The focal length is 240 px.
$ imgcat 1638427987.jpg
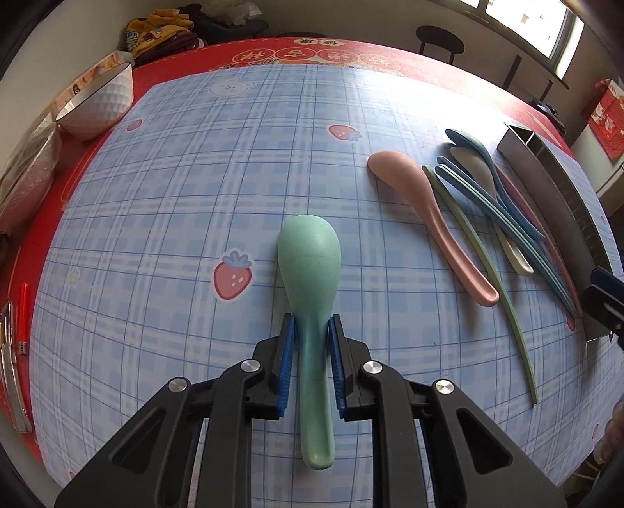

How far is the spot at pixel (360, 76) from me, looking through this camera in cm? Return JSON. {"estimate_cm": 25.5}
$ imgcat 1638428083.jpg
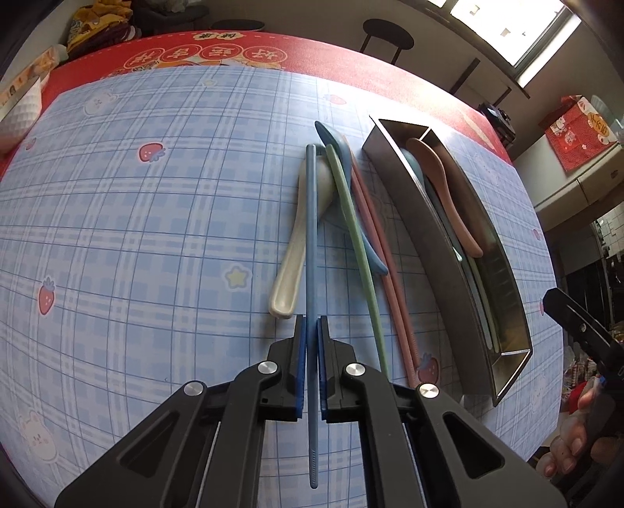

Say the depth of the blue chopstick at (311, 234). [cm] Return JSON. {"estimate_cm": 13.1}
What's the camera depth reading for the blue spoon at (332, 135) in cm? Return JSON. {"estimate_cm": 18.9}
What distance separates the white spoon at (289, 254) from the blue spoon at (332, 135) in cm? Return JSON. {"estimate_cm": 11.4}
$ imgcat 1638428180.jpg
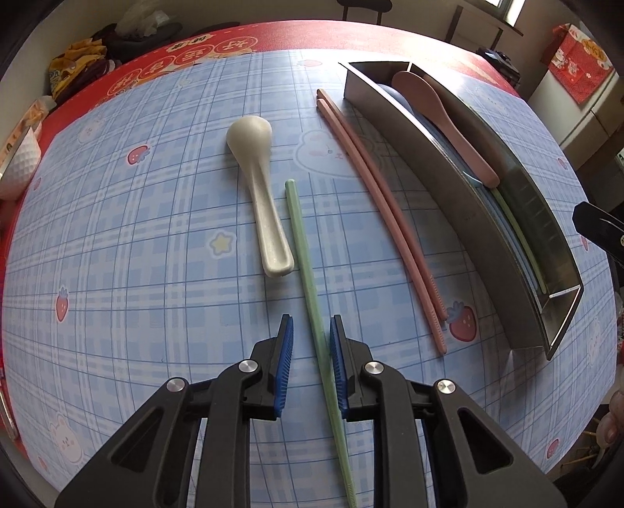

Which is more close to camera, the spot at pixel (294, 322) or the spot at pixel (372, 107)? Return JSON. {"estimate": "spot at pixel (294, 322)"}
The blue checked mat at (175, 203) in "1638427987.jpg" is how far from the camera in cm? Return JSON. {"estimate_cm": 16.2}
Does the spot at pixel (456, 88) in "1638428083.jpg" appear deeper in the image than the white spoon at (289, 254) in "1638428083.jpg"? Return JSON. {"estimate": true}
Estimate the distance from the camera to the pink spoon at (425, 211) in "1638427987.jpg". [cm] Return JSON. {"estimate_cm": 15.2}
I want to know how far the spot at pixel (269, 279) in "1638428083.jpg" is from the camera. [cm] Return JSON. {"estimate_cm": 15.8}
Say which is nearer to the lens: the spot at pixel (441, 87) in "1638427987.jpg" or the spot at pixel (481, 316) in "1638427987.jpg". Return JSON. {"estimate": "spot at pixel (481, 316) in \"1638427987.jpg\""}
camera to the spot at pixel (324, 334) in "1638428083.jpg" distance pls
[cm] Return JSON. {"estimate_cm": 10.3}
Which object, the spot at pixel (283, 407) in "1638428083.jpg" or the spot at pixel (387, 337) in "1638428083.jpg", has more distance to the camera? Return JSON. {"estimate": "spot at pixel (387, 337) in \"1638428083.jpg\""}
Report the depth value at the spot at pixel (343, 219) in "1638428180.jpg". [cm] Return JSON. {"estimate_cm": 15.2}
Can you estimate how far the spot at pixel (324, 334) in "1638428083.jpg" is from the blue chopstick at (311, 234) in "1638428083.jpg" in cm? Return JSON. {"estimate_cm": 5.4}
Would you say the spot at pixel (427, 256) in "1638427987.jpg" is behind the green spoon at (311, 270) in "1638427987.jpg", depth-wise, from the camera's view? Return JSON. {"estimate": true}
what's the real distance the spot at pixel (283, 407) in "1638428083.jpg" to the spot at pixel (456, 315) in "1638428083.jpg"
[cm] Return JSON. {"estimate_cm": 16.2}
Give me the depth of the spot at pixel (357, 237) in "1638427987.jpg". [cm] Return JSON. {"estimate_cm": 15.3}
